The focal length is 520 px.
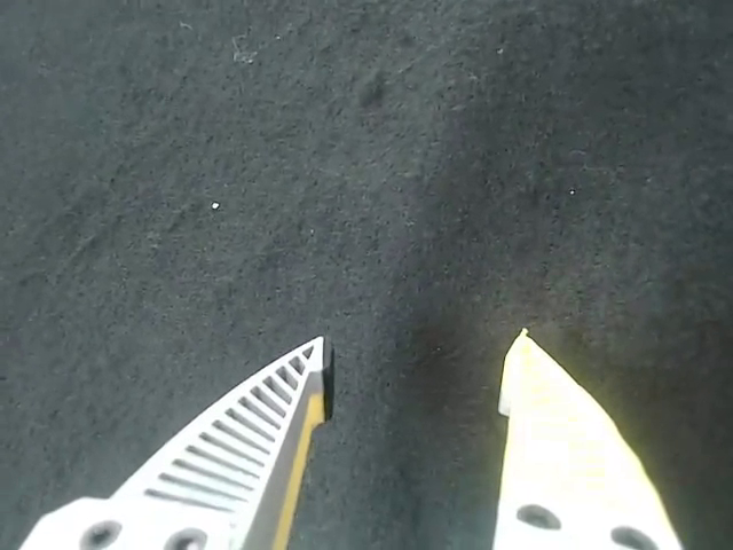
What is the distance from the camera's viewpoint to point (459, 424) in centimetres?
14.2

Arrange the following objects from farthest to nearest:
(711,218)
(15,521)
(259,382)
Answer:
(15,521)
(711,218)
(259,382)

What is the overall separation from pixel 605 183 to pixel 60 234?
18.5cm

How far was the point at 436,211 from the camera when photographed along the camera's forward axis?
15.7 centimetres

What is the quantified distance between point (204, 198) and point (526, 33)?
0.12 metres

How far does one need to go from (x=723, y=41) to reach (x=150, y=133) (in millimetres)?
187

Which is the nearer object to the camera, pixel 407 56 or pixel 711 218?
pixel 711 218

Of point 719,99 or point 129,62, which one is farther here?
point 129,62

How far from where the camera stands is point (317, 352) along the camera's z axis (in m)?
0.12

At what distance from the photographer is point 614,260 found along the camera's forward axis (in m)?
0.14

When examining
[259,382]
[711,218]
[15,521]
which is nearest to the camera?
[259,382]

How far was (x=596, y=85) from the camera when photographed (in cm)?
15.4

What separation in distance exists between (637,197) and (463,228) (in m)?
0.05

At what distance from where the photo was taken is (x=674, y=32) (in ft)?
0.50

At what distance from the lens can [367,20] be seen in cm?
17.8

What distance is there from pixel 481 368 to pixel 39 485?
0.484 feet

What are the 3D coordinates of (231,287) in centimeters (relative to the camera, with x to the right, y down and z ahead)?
(-4.4, 0.3, 16.8)

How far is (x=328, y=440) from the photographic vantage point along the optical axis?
15.0 cm

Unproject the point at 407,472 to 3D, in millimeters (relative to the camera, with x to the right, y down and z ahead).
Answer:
(11, 54, 143)

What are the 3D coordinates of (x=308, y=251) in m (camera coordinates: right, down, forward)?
(-0.018, -0.008, 0.164)

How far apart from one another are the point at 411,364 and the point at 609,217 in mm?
69

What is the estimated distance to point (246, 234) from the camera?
0.17 meters

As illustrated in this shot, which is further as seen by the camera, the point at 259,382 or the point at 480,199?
the point at 480,199
